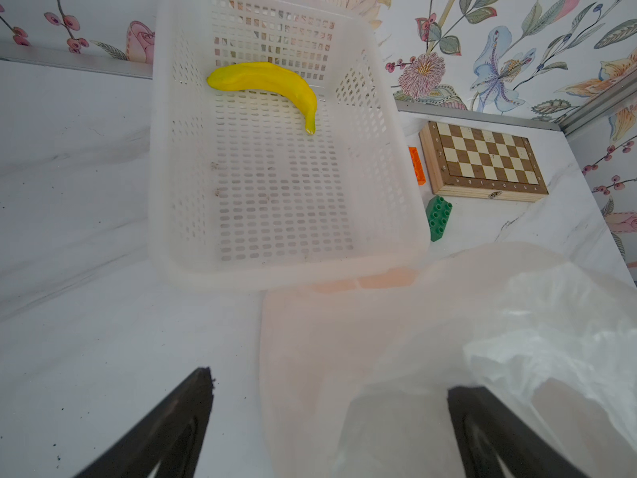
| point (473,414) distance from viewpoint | 3.1 inches |
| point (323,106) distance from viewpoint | 16.9 inches |
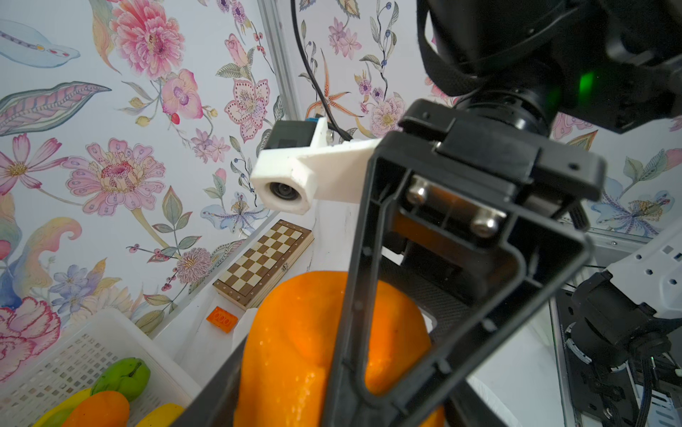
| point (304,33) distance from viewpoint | 25.7 inches |
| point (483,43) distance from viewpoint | 4.4 inches |
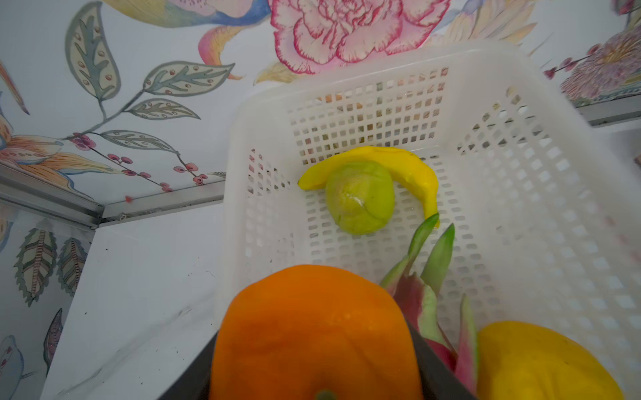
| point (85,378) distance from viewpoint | 9.6 inches |
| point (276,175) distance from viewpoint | 10.0 inches |
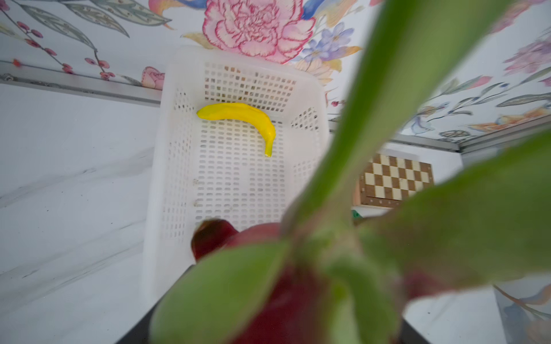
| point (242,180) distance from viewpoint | 14.7 inches |
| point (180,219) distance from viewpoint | 12.3 inches |
